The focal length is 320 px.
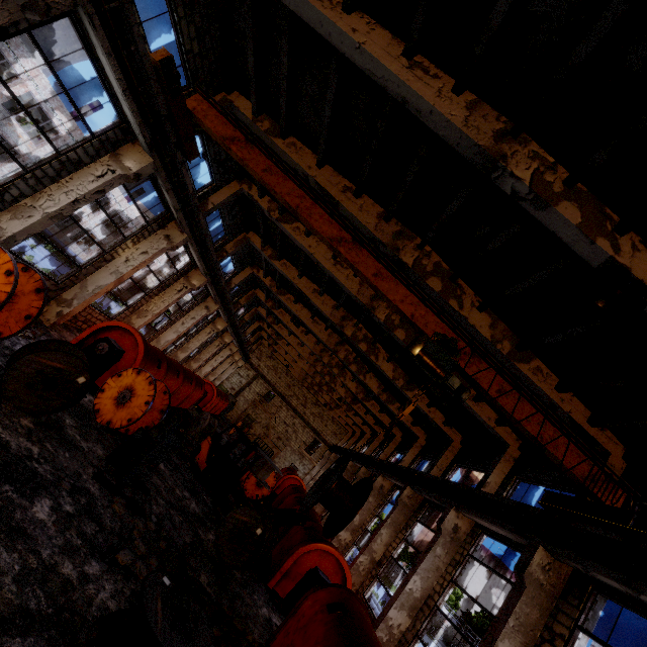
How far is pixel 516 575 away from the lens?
8664mm

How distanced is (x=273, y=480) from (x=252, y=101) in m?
18.4

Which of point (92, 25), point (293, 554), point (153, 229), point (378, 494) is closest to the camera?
point (92, 25)

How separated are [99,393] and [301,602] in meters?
8.38

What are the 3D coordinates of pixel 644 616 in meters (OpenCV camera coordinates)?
(6.77, 6.17, 6.82)

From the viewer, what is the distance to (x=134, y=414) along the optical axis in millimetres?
9750

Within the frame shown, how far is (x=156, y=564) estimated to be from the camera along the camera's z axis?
6590mm

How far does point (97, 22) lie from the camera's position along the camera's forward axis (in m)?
6.96

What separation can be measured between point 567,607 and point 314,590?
628 cm

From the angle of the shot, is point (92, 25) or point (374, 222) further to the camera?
point (374, 222)

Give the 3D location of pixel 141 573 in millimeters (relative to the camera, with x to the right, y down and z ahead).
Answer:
(-3444, 4722, 6105)

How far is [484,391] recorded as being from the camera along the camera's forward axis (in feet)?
28.1

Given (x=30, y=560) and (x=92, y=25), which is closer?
(x=30, y=560)

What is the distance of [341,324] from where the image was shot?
19328 millimetres

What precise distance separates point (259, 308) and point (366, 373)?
1457 centimetres

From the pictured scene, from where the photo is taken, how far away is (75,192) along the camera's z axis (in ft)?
31.9

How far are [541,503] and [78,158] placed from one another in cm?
1727

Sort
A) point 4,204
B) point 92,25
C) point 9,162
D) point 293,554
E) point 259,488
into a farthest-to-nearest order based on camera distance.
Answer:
point 9,162, point 259,488, point 293,554, point 4,204, point 92,25

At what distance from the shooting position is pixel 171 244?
47.1 feet

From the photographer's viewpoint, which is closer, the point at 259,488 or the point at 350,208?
the point at 350,208

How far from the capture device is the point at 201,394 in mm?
23484

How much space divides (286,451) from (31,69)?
42.4 metres

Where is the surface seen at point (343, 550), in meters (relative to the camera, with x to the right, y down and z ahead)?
(1.20, 13.78, 19.64)
